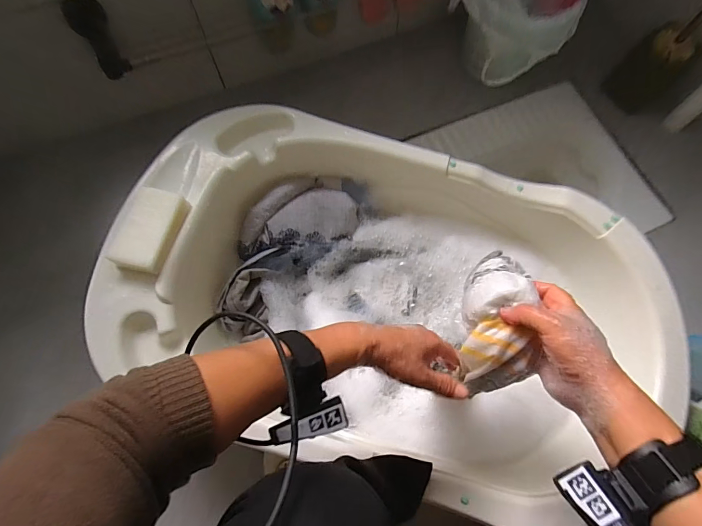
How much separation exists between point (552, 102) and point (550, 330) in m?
0.81

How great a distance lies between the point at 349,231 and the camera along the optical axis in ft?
2.31

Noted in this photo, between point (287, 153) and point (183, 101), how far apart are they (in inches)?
15.19

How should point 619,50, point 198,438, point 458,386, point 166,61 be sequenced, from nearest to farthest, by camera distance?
point 198,438, point 458,386, point 166,61, point 619,50

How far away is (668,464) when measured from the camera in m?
0.26

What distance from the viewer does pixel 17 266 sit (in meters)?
0.93

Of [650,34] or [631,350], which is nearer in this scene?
[631,350]

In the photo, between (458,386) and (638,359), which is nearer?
(458,386)

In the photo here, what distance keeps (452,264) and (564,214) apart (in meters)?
0.20

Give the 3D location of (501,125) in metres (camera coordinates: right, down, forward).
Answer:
(0.376, -0.342, 0.944)

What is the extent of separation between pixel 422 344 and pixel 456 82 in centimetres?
74.1

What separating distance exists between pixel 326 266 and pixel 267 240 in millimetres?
113

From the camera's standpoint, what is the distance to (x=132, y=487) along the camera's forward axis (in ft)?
0.70

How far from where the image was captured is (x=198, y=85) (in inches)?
34.32

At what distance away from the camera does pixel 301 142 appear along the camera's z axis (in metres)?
0.66

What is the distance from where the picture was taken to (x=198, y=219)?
58.6 cm

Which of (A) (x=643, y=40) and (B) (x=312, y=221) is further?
(A) (x=643, y=40)

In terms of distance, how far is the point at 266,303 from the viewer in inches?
25.25

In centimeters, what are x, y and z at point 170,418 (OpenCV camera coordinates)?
(-12.0, 10.4, 25.3)

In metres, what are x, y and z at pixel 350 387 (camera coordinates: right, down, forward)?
(0.000, 0.195, 0.590)

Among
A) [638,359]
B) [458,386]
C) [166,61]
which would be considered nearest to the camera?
[458,386]

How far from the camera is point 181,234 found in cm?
56.5

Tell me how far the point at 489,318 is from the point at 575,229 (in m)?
0.34
